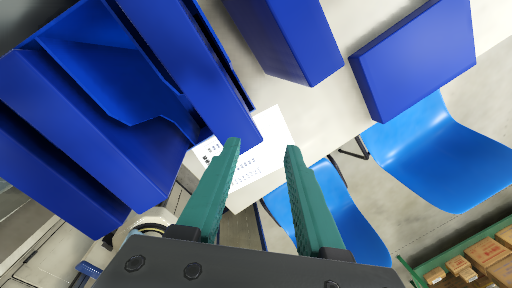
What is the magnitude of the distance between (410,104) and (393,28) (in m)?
0.227

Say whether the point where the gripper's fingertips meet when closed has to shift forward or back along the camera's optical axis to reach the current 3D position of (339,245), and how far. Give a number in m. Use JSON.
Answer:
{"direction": "back", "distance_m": 0.092}

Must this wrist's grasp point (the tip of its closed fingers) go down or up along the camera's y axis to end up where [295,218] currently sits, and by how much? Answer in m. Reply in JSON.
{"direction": "down", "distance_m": 0.034}

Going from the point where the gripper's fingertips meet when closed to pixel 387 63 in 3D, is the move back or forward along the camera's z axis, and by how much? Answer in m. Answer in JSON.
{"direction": "forward", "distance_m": 0.368}

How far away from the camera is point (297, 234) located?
0.096 metres

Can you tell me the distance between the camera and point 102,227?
0.963ft

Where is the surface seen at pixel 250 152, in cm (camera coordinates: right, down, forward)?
(-1.8, 2.8, 63.8)

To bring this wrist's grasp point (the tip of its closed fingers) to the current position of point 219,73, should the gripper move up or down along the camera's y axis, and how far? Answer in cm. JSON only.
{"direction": "up", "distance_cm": 9.0}

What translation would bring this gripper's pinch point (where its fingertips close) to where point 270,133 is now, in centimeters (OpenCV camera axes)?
(4.1, -3.9, 45.5)

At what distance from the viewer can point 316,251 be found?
7.4 cm

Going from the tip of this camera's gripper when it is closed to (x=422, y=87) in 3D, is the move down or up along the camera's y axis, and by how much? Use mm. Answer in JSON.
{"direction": "up", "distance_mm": 174}

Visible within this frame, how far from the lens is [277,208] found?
1.139m

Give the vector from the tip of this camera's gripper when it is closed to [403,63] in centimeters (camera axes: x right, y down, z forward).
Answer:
(40.5, -22.9, 37.5)

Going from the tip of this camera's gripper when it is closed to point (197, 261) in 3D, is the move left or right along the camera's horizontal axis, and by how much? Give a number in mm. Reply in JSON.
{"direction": "left", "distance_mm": 22}

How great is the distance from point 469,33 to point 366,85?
0.305 meters

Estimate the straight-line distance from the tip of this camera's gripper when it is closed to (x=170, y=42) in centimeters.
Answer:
16.1

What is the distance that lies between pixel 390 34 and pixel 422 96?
0.226 m

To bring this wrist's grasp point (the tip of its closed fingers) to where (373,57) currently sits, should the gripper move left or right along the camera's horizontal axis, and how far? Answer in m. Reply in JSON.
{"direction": "right", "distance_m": 0.310}

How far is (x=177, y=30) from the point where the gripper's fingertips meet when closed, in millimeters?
164

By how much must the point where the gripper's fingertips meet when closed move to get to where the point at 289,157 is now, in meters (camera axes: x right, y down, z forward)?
(0.019, 0.005, -0.024)
